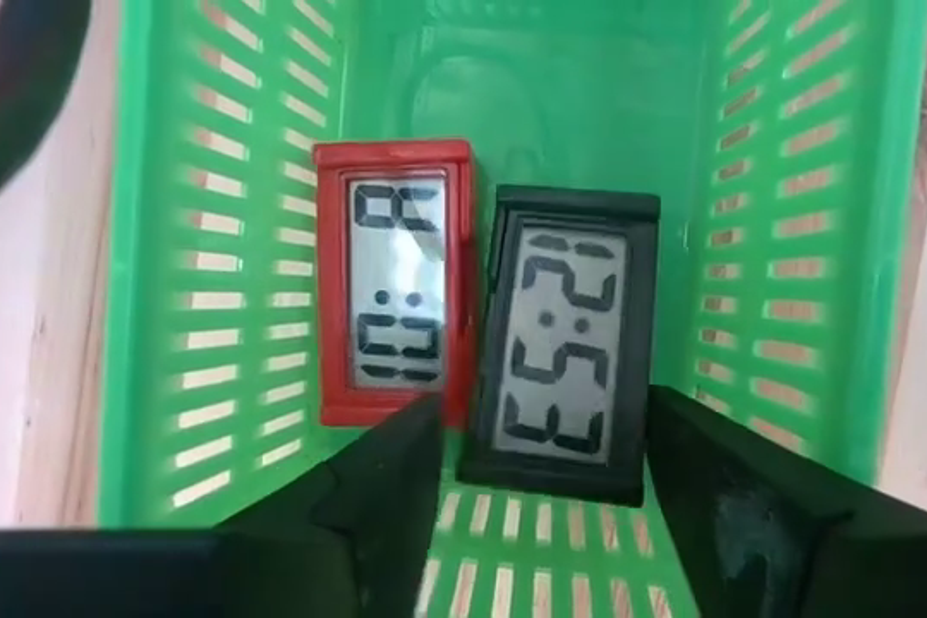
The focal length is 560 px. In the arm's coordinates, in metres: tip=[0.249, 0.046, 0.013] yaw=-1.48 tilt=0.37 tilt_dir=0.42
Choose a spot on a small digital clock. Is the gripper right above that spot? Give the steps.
Small digital clock: at (555, 438)
Going straight down, the gripper lands at: (551, 411)
Offset right in the picture ≈ 0.001 m
Offset up in the picture ≈ -0.004 m
Picture right, in the arm's axes = (cos(yaw), sin(yaw)) = (cos(-1.48), sin(-1.48)) = (0.091, -0.996)
Picture up, in the arm's axes = (-sin(yaw), cos(yaw)) = (0.996, 0.091)
Move = offset right × picture right + offset up × picture up = 0.001 × (0.091, -0.996) + (-0.004) × (0.996, 0.091) = (-0.004, -0.001) m
Target = tip + move = (0.249, 0.046) + (-0.004, -0.001) = (0.245, 0.045) m
Distance to move = √((-0.004)² + (-0.001)²) = 0.004 m
Lined up (within 0.02 m)? 0.004 < 0.02, so yes
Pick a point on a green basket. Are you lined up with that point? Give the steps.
Green basket: at (730, 105)
Going straight down, the gripper lands at: (551, 411)
Offset right in the picture ≈ 0.038 m
Offset up in the picture ≈ 0.063 m
Picture right, in the arm's axes = (cos(yaw), sin(yaw)) = (cos(-1.48), sin(-1.48)) = (0.091, -0.996)
Picture up, in the arm's axes = (-sin(yaw), cos(yaw)) = (0.996, 0.091)
Move = offset right × picture right + offset up × picture up = 0.038 × (0.091, -0.996) + 0.063 × (0.996, 0.091) = (0.066, -0.032) m
Target = tip + move = (0.249, 0.046) + (0.066, -0.032) = (0.315, 0.014) m
Distance to move = √(0.066² + (-0.032)²) = 0.073 m
Lined up (within 0.02 m)? 0.073 ≥ 0.02, so no
